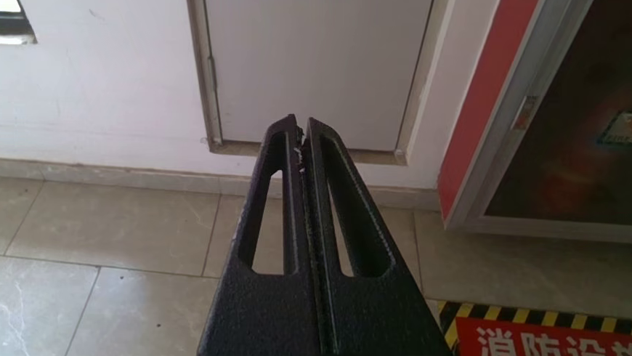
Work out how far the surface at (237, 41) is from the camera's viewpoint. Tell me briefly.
Looks like 1118 mm.
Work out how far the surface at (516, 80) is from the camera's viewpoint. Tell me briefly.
Looks like 919 mm.
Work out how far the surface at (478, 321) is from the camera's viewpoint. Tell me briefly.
Looks like 1290 mm.
